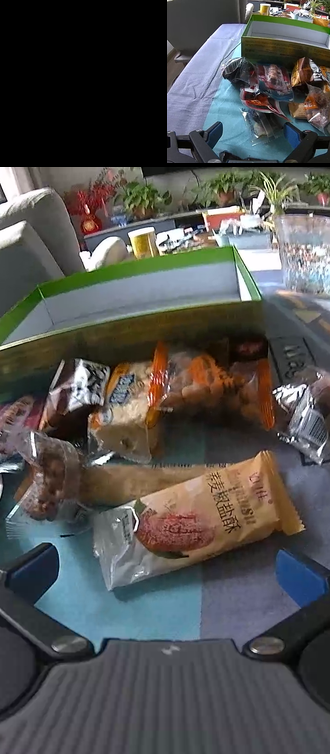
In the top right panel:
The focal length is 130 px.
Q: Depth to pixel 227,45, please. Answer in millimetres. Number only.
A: 360
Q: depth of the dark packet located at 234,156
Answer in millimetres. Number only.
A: 130
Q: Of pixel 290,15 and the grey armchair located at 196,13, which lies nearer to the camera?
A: grey armchair located at 196,13
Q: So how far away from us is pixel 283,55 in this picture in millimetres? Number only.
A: 251
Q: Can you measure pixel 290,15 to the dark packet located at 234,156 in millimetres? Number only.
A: 1246
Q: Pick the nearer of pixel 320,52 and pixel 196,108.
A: pixel 196,108
